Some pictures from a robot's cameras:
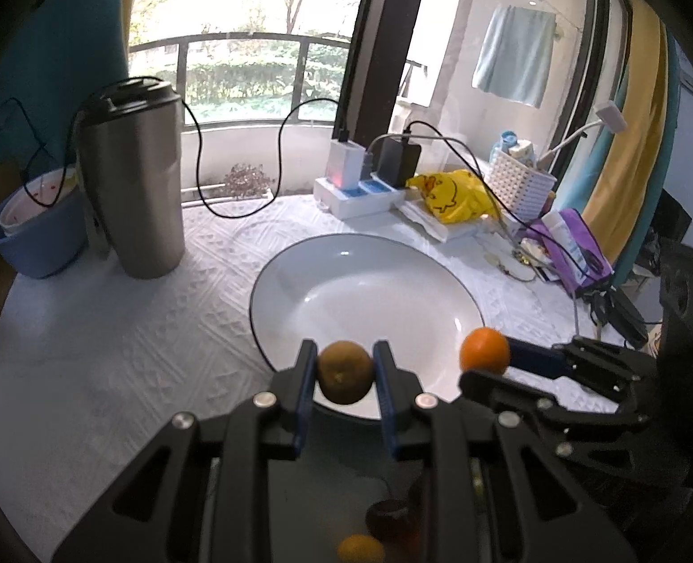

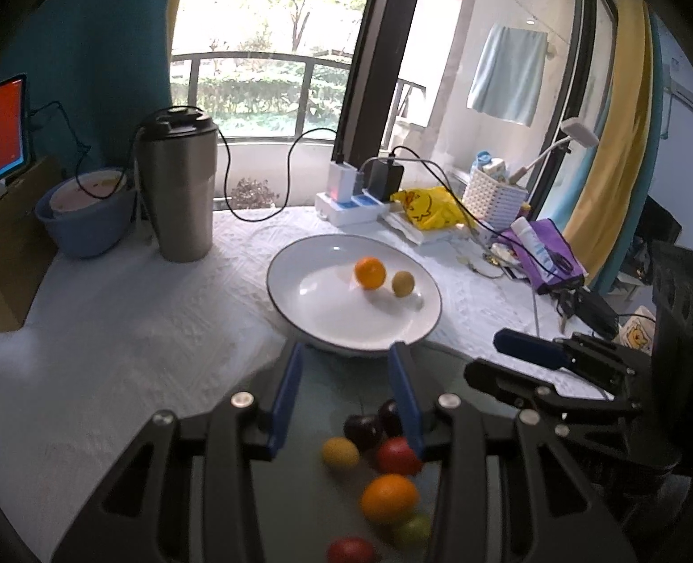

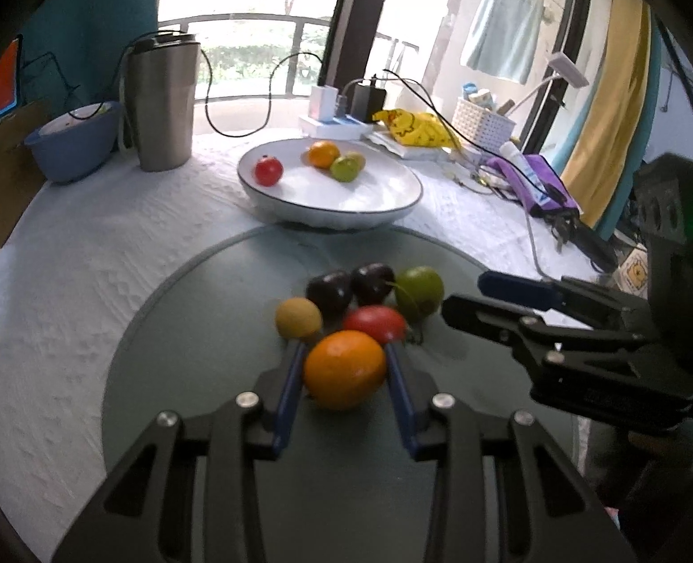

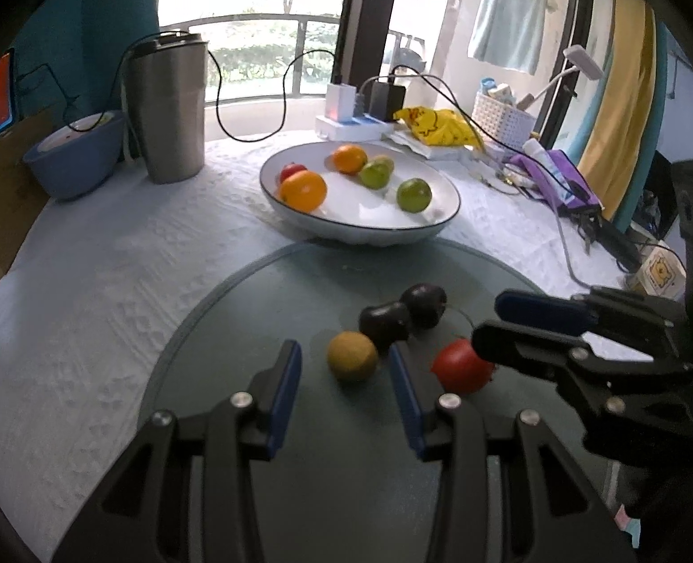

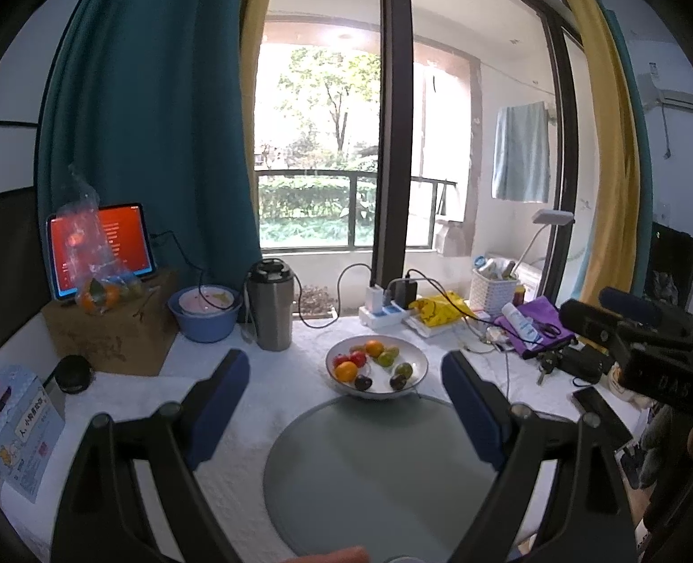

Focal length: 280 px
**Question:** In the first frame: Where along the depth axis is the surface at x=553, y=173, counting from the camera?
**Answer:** Depth: 72.4 centimetres.

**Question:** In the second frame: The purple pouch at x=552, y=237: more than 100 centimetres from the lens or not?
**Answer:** No.

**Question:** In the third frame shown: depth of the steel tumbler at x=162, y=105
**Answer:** Around 19.2 centimetres.

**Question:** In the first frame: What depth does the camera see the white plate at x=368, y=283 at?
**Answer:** Roughly 24.3 centimetres from the viewpoint.

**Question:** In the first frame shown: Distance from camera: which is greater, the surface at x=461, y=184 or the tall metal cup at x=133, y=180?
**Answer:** the surface at x=461, y=184

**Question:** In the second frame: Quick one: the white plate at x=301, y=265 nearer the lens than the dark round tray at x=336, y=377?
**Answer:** No.

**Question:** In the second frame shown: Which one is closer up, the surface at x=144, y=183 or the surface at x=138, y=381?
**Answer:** The surface at x=138, y=381 is the nearer one.

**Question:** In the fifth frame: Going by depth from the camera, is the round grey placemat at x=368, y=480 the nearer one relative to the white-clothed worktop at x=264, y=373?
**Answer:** Yes.

